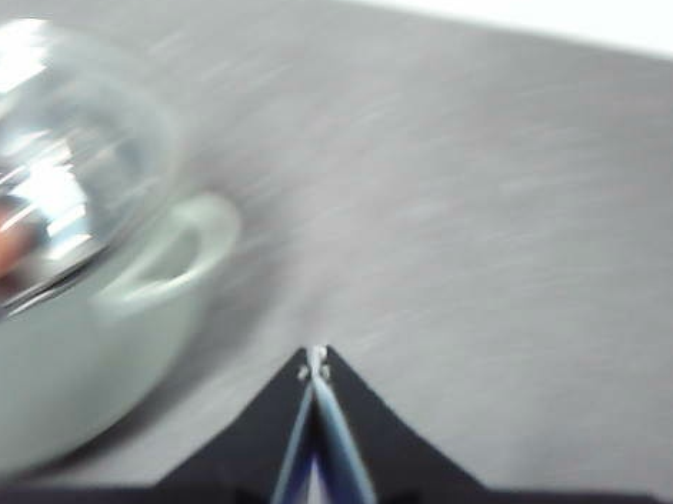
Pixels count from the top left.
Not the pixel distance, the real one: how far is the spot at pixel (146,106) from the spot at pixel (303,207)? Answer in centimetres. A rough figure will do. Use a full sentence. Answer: The vector from the spot at pixel (146,106) to the spot at pixel (303,207) has a length of 18 cm.
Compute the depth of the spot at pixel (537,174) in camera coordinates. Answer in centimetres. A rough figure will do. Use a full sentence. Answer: In this image, the depth of the spot at pixel (537,174) is roughly 56 cm.
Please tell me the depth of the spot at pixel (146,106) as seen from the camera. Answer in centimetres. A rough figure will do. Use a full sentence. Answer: The camera is separated from the spot at pixel (146,106) by 37 cm.
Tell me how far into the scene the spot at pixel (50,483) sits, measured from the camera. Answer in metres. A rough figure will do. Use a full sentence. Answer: In this image, the depth of the spot at pixel (50,483) is roughly 0.36 m.
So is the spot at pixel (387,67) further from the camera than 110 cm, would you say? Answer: No.
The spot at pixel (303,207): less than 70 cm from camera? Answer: Yes.
